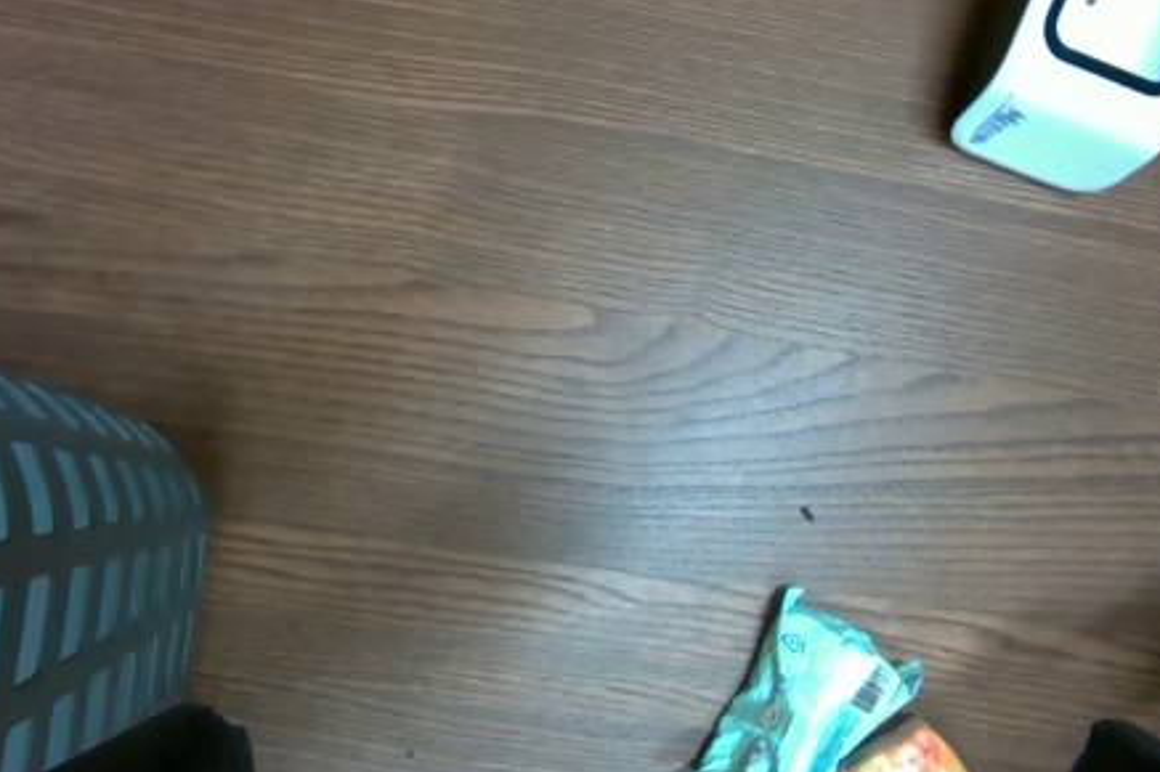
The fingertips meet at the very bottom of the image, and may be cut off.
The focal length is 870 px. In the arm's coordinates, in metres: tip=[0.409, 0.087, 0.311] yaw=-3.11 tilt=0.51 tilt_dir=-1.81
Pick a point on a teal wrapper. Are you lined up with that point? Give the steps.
Teal wrapper: pixel (826, 688)
Where the gripper would land: (550, 544)
Error right in the picture ≈ 0.126 m
Error up in the picture ≈ -0.064 m
Picture right, in the arm's axes = (cos(yaw), sin(yaw)) = (cos(-3.11), sin(-3.11)) = (-1.000, -0.032)
Picture up, in the arm's axes = (-sin(yaw), cos(yaw)) = (0.032, -1.000)
Move = error right * picture right + error up * picture up = 0.126 * (-1.000, -0.032) + (-0.064) * (0.032, -1.000) = (-0.128, 0.060) m
Target = tip + move = (0.409, 0.087) + (-0.128, 0.060) = (0.281, 0.147) m
Length of the move = sqrt((-0.128)^2 + 0.060^2) = 0.141 m
Lined up (within 0.02 m)? 0.141 >= 0.02, so no
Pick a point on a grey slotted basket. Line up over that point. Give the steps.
Grey slotted basket: pixel (59, 502)
Where the gripper would land: (550, 544)
Error right in the picture ≈ -0.132 m
Error up in the picture ≈ 0.023 m
Picture right, in the arm's axes = (cos(yaw), sin(yaw)) = (cos(-3.11), sin(-3.11)) = (-1.000, -0.032)
Picture up, in the arm's axes = (-sin(yaw), cos(yaw)) = (0.032, -1.000)
Move = error right * picture right + error up * picture up = -0.132 * (-1.000, -0.032) + 0.023 * (0.032, -1.000) = (0.133, -0.019) m
Target = tip + move = (0.409, 0.087) + (0.133, -0.019) = (0.542, 0.068) m
Length of the move = sqrt(0.133^2 + (-0.019)^2) = 0.134 m
Lined up to begin with (within 0.02 m)? 0.134 >= 0.02, so no
